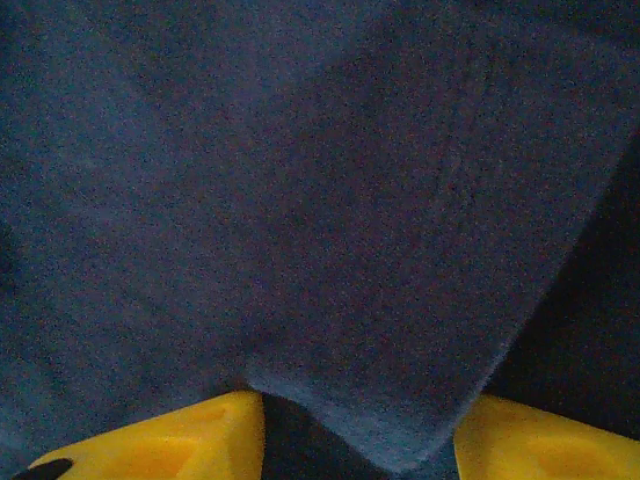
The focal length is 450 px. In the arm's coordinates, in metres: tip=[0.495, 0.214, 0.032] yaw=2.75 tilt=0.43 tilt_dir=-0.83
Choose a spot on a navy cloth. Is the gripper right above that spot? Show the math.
Navy cloth: at (333, 200)
Spot straight below the gripper: (361, 412)
Offset right in the image ≈ -0.003 m
Offset up in the image ≈ 0.044 m
Image right, in the arm's axes = (cos(yaw), sin(yaw)) = (cos(2.75), sin(2.75)) = (-0.924, 0.382)
Image up, in the arm's axes = (-sin(yaw), cos(yaw)) = (-0.382, -0.924)
Move = offset right * image right + offset up * image up = -0.003 * (-0.924, 0.382) + 0.044 * (-0.382, -0.924) = (-0.014, -0.042) m
Goal = tip + move = (0.495, 0.214) + (-0.014, -0.042) = (0.481, 0.172) m
Distance to move = sqrt((-0.014)^2 + (-0.042)^2) = 0.044 m
Lined up (within 0.02 m)? 0.044 >= 0.02, so no
